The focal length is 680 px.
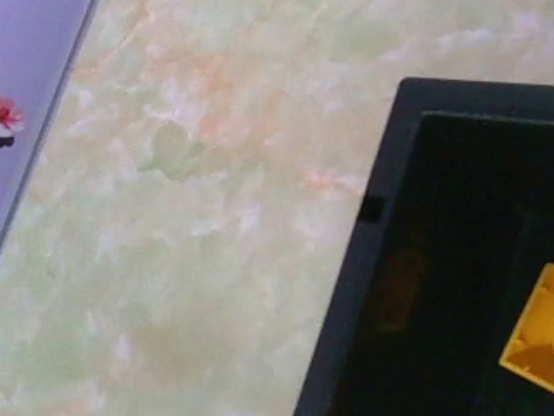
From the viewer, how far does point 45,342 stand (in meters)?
0.36

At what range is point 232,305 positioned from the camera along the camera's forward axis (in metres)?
0.29

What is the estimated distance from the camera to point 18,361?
1.209ft

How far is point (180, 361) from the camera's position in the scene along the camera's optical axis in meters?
0.29

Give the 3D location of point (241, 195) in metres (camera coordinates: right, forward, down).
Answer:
(-0.015, 0.303, -0.006)

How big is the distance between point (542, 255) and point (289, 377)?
4.17 inches

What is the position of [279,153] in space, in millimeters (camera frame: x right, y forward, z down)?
(2, 296, -23)

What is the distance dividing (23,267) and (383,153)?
288mm

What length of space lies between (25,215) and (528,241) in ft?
0.99

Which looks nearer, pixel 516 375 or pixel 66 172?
pixel 516 375

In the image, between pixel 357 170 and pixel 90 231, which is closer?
pixel 357 170

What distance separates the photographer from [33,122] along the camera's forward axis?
51.8cm

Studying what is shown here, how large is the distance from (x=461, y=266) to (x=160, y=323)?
16.8 centimetres

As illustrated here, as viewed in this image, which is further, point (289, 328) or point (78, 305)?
point (78, 305)

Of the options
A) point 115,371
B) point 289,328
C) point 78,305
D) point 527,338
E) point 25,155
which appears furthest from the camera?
point 25,155

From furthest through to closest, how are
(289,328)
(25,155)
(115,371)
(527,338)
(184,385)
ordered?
(25,155), (115,371), (184,385), (289,328), (527,338)

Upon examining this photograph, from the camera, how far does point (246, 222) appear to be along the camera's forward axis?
0.30 meters

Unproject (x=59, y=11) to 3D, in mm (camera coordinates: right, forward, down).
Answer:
(-158, 519, -144)

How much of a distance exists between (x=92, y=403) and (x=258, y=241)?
0.11 m

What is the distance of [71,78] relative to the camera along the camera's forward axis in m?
0.42

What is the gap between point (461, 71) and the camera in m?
0.25

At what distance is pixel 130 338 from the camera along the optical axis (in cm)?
31.9

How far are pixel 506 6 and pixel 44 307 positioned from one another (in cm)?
27.3
